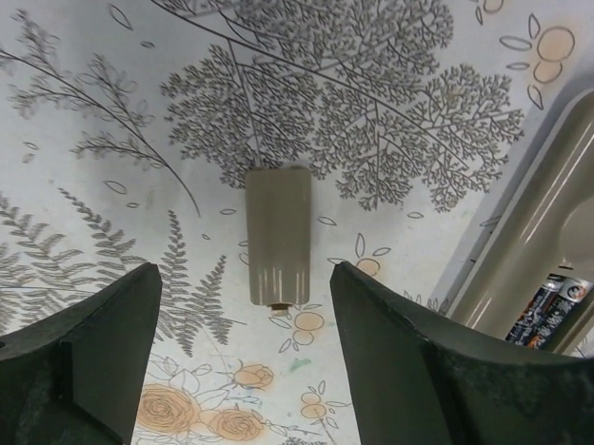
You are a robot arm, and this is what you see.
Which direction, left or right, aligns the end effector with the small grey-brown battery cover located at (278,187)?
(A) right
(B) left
A
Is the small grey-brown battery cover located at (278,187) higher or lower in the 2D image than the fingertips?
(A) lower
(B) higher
B
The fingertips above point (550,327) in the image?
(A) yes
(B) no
A
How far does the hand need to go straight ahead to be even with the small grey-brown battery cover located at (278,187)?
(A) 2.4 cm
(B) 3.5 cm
A
